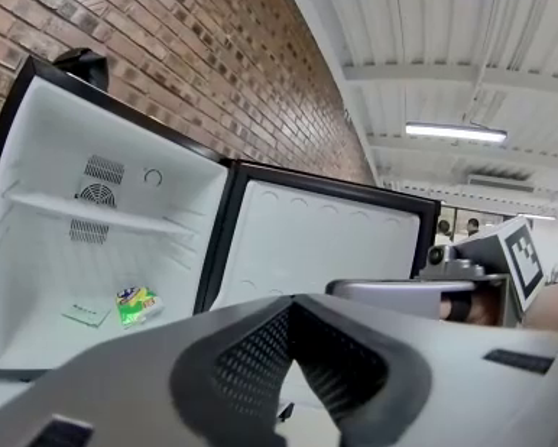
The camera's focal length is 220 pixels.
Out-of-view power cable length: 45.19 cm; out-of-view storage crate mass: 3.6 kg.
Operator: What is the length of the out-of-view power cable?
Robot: 45.19 cm
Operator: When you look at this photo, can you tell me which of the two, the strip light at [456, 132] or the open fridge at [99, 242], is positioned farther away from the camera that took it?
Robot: The strip light.
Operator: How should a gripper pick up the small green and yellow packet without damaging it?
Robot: Grip it gently, without crushing it.
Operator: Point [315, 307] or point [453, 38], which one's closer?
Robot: Point [315, 307].
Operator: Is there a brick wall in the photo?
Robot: Yes, there is a brick wall.
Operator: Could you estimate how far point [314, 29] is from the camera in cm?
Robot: 112.8 centimetres.
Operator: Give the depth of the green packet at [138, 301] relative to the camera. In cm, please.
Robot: 46.7 centimetres.
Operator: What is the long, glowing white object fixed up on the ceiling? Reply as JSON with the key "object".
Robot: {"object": "strip light"}
